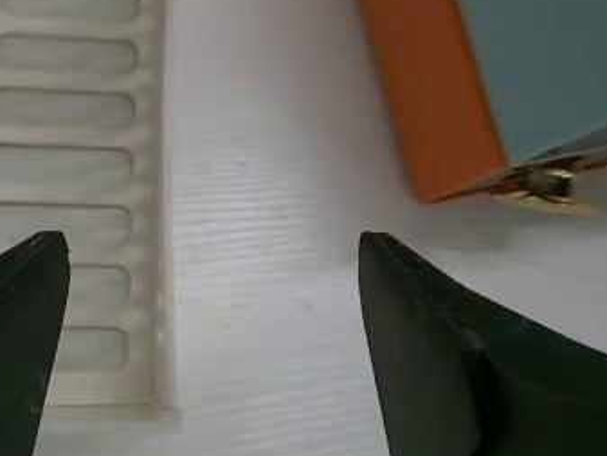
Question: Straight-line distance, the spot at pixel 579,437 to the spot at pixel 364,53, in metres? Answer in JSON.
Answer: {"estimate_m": 0.274}

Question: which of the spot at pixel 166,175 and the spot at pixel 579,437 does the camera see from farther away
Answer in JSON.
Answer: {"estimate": "spot at pixel 166,175"}

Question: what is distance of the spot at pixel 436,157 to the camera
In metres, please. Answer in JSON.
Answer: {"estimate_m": 0.277}

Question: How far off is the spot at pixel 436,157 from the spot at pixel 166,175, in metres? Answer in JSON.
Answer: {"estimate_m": 0.106}

